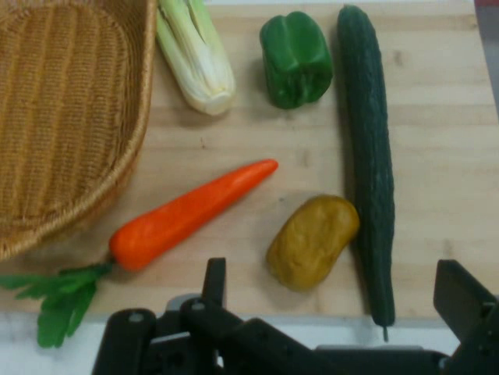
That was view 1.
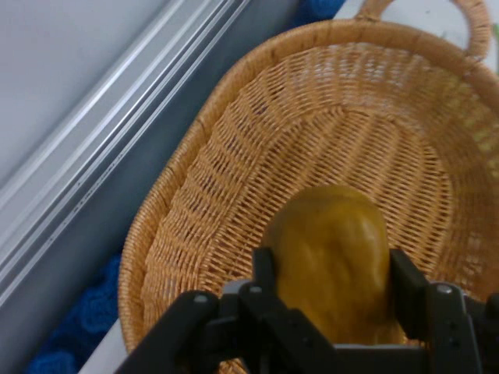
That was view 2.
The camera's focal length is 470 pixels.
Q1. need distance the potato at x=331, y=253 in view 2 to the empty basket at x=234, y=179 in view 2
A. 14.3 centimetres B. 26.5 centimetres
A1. B. 26.5 centimetres

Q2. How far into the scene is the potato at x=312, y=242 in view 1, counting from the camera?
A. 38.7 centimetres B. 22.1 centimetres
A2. A. 38.7 centimetres

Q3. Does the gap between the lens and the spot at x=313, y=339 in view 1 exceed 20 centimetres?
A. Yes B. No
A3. A. Yes

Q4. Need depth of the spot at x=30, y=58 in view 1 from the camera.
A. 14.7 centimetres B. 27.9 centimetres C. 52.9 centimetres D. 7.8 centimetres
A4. C. 52.9 centimetres

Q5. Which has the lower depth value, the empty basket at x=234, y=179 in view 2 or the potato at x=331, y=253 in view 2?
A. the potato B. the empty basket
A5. A. the potato

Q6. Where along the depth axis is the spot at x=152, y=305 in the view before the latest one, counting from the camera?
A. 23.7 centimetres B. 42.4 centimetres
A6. B. 42.4 centimetres

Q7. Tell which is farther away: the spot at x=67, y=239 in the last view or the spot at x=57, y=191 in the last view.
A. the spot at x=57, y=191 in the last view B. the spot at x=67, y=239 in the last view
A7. B. the spot at x=67, y=239 in the last view

